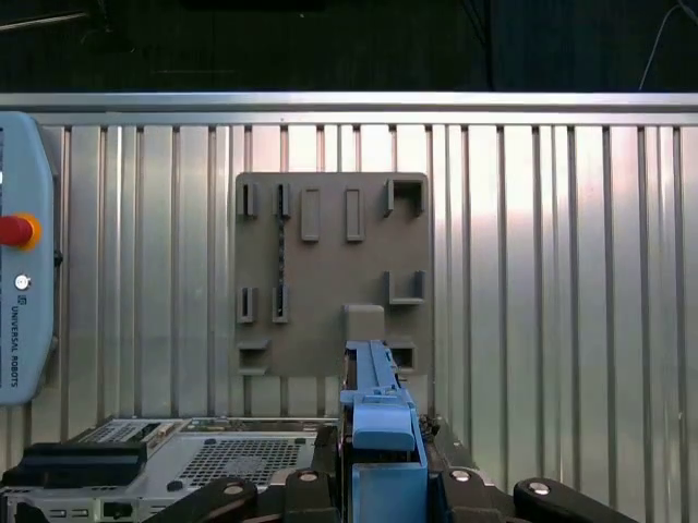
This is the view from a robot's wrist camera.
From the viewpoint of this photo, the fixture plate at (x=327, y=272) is 46.1 cm away.
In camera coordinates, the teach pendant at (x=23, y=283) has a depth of 42.0 cm.
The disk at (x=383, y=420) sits 12.7 cm from the camera.
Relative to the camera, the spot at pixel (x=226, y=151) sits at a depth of 46.9 cm.
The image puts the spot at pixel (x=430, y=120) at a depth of 47.3 cm.
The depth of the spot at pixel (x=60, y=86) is 128.4 cm.
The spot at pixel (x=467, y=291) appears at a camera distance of 47.3 cm.
